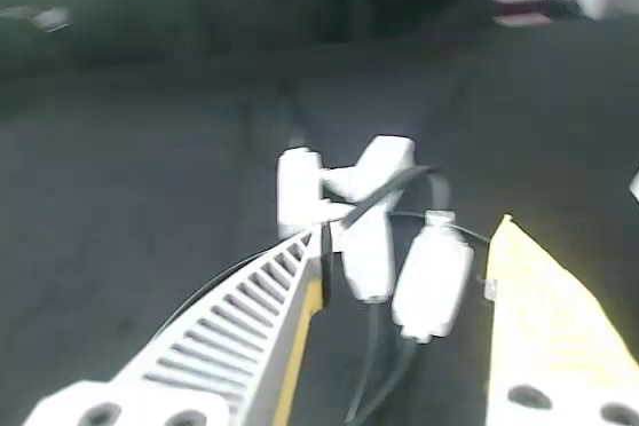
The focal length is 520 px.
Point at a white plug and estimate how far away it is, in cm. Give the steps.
Location: (431, 283)
Opposite edges: (413, 337), (452, 227)
Size in the image = sqrt((452 - 413)^2 + (337 - 227)^2) = 117 px
Actual size ≈ 5.9 cm
Distance = focal length * actual size / size in the image = 520 * 5.9 / 117 = 26.2 cm
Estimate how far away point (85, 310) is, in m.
0.291
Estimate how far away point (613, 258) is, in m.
0.282
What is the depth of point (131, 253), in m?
0.313
